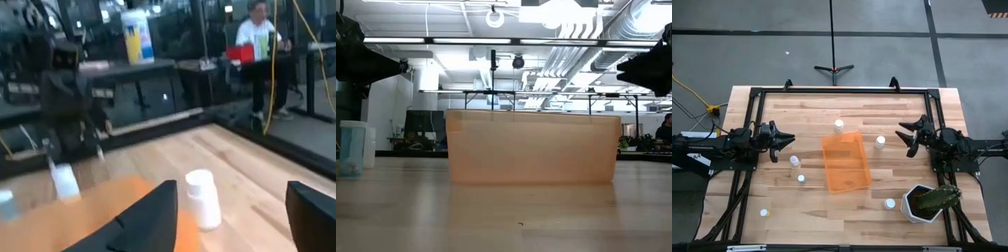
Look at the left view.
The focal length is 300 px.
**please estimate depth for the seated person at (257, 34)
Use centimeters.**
299.8 cm

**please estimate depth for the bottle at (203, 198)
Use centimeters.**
37.3 cm

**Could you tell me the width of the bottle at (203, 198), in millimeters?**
35 mm

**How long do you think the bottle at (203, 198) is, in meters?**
0.081 m

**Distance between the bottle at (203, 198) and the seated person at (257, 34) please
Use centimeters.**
291.7 cm

